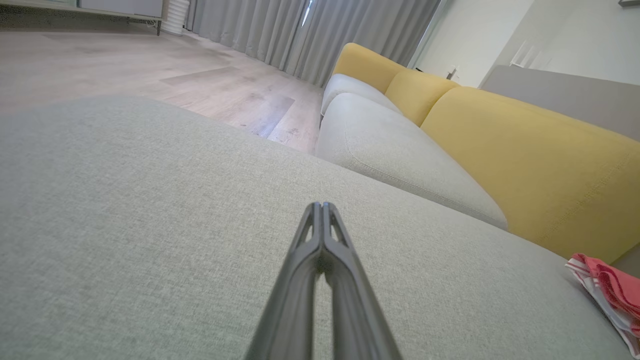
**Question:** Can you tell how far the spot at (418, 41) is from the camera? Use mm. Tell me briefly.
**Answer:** In this image, the depth of the spot at (418, 41) is roughly 3137 mm.

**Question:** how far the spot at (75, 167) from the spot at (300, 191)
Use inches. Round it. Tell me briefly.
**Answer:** The estimated distance from the spot at (300, 191) to the spot at (75, 167) is 8 in.

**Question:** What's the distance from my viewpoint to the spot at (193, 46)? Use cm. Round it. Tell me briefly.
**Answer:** The spot at (193, 46) lies at roughly 249 cm from the camera.

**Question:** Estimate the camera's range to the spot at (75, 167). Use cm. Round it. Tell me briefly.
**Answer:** The spot at (75, 167) is at a depth of 20 cm.

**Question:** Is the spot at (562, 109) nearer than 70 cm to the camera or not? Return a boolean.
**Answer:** false

